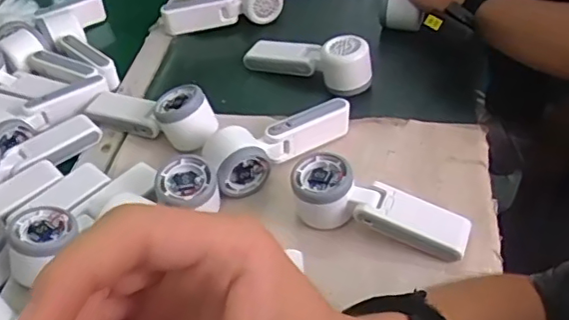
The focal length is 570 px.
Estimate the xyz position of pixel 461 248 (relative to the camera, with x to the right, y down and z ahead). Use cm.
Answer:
(15.7, 7.8, 50.8)

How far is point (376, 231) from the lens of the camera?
1.746ft

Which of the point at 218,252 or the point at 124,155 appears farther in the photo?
the point at 124,155

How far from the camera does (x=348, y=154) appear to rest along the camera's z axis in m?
0.626

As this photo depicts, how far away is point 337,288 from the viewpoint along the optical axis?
20.23 inches

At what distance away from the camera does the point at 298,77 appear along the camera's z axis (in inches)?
28.27

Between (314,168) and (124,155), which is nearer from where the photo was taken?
(314,168)

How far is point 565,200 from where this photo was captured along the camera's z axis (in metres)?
0.787

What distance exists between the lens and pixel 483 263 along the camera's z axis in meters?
0.523

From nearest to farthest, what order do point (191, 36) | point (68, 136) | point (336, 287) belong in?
point (336, 287) → point (68, 136) → point (191, 36)

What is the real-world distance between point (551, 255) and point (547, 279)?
47.6cm

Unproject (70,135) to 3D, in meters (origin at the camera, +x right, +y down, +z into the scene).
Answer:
(-0.244, -0.028, 0.654)

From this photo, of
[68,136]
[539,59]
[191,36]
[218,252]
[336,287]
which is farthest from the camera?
[191,36]

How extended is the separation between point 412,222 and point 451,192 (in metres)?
0.088

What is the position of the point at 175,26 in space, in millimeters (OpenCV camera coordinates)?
(-151, -185, 794)

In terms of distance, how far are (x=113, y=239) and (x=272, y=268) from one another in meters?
0.055

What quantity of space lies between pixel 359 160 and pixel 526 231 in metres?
0.334

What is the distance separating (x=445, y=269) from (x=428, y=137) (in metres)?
0.170

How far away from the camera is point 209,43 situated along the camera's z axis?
2.673 ft

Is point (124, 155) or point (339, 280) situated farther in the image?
point (124, 155)

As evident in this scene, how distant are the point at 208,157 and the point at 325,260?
0.152m

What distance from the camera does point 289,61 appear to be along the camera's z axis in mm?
709

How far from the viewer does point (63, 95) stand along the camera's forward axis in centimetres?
67.8
